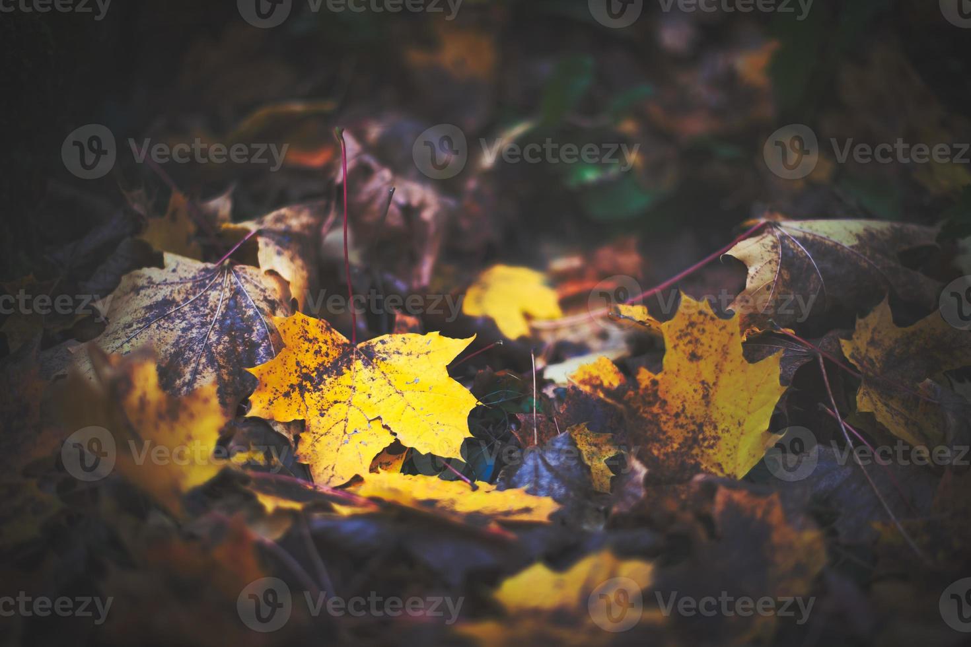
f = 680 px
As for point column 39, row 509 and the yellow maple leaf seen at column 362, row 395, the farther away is the yellow maple leaf seen at column 362, row 395.
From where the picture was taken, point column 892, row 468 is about 301 mm away.
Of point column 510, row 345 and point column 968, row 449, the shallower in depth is point column 968, row 449.
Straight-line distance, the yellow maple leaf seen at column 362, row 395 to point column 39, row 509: 133 mm.
